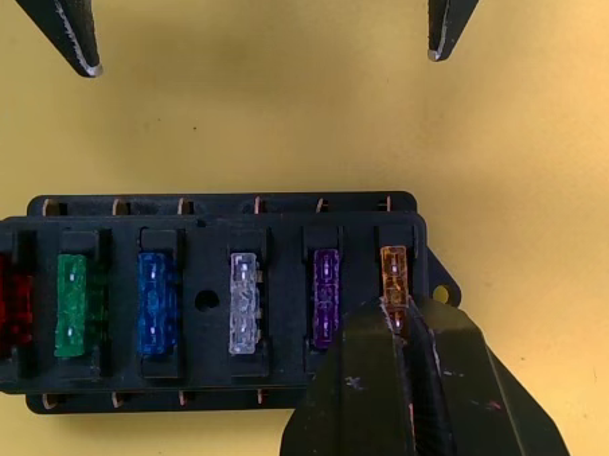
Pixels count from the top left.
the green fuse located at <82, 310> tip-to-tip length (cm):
1.8
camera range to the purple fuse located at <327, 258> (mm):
101
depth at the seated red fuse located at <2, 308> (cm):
9.4
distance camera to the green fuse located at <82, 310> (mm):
94
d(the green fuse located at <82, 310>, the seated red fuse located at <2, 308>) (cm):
1.5
